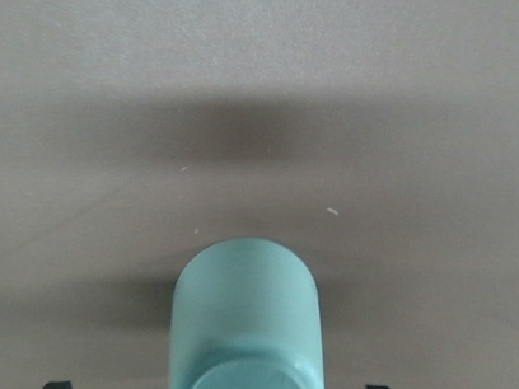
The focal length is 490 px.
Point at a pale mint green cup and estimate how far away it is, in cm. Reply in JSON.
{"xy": [246, 368], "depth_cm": 16.8}
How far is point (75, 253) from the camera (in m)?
0.245
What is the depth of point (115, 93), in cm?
22.5
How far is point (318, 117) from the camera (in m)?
0.231
